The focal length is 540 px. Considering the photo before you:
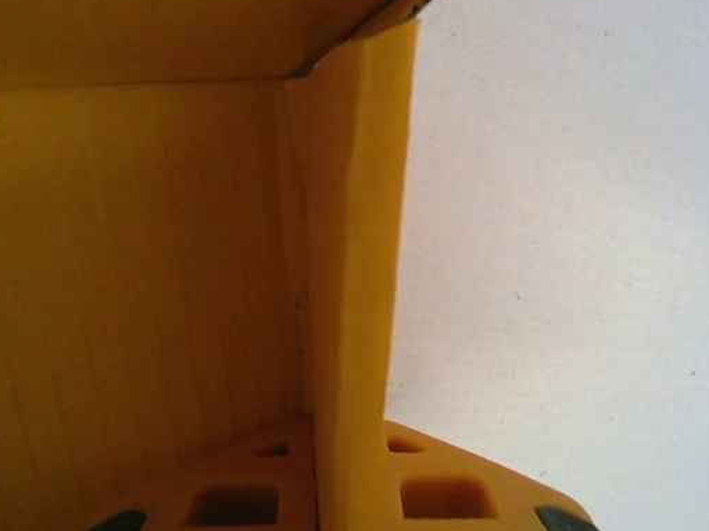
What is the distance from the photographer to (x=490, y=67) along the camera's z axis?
9.0 cm

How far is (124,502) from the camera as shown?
66 millimetres

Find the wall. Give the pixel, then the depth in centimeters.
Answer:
(354, 262), 5.1 centimeters

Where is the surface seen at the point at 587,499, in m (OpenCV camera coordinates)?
(0.065, 0.066, 0.155)

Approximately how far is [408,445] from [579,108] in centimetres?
7.3

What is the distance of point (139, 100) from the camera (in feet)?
0.223

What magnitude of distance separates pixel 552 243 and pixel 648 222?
0.038 metres

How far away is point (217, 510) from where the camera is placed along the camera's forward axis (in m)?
0.070

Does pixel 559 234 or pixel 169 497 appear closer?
pixel 169 497

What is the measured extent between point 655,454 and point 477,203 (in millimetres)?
128

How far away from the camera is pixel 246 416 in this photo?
84 mm

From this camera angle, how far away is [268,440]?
8.2 centimetres

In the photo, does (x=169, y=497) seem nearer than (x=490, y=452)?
Yes

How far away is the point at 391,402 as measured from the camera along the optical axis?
9.9cm

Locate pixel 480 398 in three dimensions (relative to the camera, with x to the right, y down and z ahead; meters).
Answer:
(0.026, 0.027, 0.113)

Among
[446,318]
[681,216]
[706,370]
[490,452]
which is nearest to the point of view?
[446,318]

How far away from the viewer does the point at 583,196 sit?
0.115 meters
